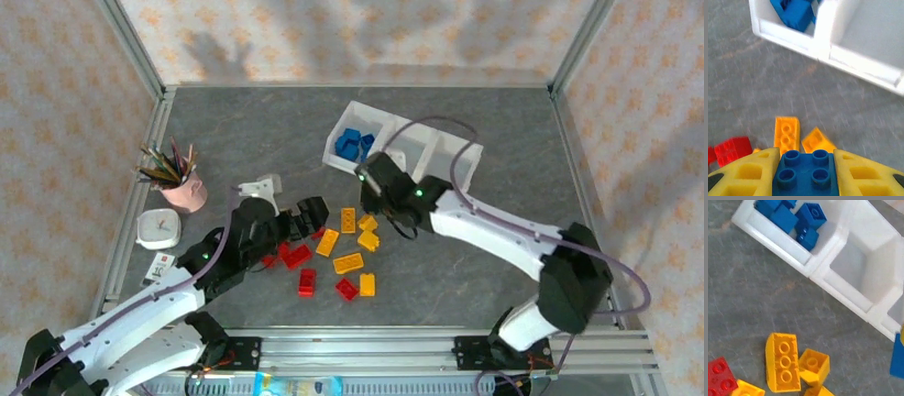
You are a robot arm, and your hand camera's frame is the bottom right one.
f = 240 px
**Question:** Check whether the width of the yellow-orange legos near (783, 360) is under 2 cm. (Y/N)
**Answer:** N

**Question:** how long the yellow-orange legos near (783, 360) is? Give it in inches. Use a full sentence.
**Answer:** Lengthwise, the yellow-orange legos near (783, 360) comes in at around 2.5 in.

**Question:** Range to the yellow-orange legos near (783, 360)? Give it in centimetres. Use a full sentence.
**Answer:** The yellow-orange legos near (783, 360) lies at roughly 27.6 cm from the camera.

